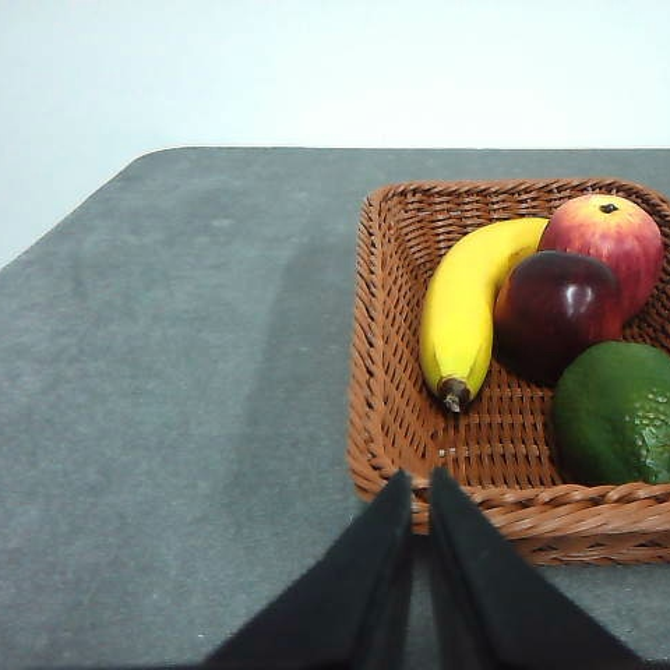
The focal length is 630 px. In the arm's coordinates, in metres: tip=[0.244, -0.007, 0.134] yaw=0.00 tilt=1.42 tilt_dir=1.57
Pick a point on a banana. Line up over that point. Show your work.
Banana: pixel (462, 306)
Going straight down, the gripper lands: below the image
Offset right in the image ≈ 0.020 m
Offset up in the image ≈ 0.192 m
Image right, in the arm's axes = (cos(yaw), sin(yaw)) = (cos(0.00), sin(0.00)) = (1.000, 0.000)
Image up, in the arm's axes = (-sin(yaw), cos(yaw)) = (0.000, 1.000)
Move = offset right × image right + offset up × image up = 0.020 × (1.000, 0.000) + 0.192 × (0.000, 1.000) = (0.020, 0.192) m
Target = tip + move = (0.244, -0.007) + (0.020, 0.192) = (0.264, 0.185) m
Length of the move = √(0.020² + 0.192²) = 0.193 m
Lined up to begin with (within 0.02 m)? 0.193 ≥ 0.02, so no
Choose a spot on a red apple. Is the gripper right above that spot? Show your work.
Red apple: pixel (606, 240)
Going straight down, the gripper lands: below the image
Offset right in the image ≈ 0.098 m
Offset up in the image ≈ 0.224 m
Image right, in the arm's axes = (cos(yaw), sin(yaw)) = (cos(0.00), sin(0.00)) = (1.000, 0.000)
Image up, in the arm's axes = (-sin(yaw), cos(yaw)) = (0.000, 1.000)
Move = offset right × image right + offset up × image up = 0.098 × (1.000, 0.000) + 0.224 × (0.000, 1.000) = (0.098, 0.224) m
Target = tip + move = (0.244, -0.007) + (0.098, 0.224) = (0.342, 0.217) m
Length of the move = √(0.098² + 0.224²) = 0.244 m
Lined up (within 0.02 m)? 0.244 ≥ 0.02, so no
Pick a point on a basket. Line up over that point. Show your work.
Basket: pixel (384, 349)
Going straight down, the gripper lands: below the image
Offset right in the image ≈ -0.016 m
Offset up in the image ≈ 0.133 m
Image right, in the arm's axes = (cos(yaw), sin(yaw)) = (cos(0.00), sin(0.00)) = (1.000, 0.000)
Image up, in the arm's axes = (-sin(yaw), cos(yaw)) = (0.000, 1.000)
Move = offset right × image right + offset up × image up = -0.016 × (1.000, 0.000) + 0.133 × (0.000, 1.000) = (-0.016, 0.133) m
Target = tip + move = (0.244, -0.007) + (-0.016, 0.133) = (0.228, 0.126) m
Length of the move = √((-0.016)² + 0.133²) = 0.134 m
Lined up to begin with (within 0.02 m)? 0.134 ≥ 0.02, so no
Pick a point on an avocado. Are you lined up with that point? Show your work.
Avocado: pixel (633, 413)
Going straight down, the gripper lands: below the image
Offset right in the image ≈ 0.076 m
Offset up in the image ≈ 0.096 m
Image right, in the arm's axes = (cos(yaw), sin(yaw)) = (cos(0.00), sin(0.00)) = (1.000, 0.000)
Image up, in the arm's axes = (-sin(yaw), cos(yaw)) = (0.000, 1.000)
Move = offset right × image right + offset up × image up = 0.076 × (1.000, 0.000) + 0.096 × (0.000, 1.000) = (0.076, 0.096) m
Target = tip + move = (0.244, -0.007) + (0.076, 0.096) = (0.320, 0.089) m
Length of the move = √(0.076² + 0.096²) = 0.122 m
Lined up (within 0.02 m)? 0.122 ≥ 0.02, so no
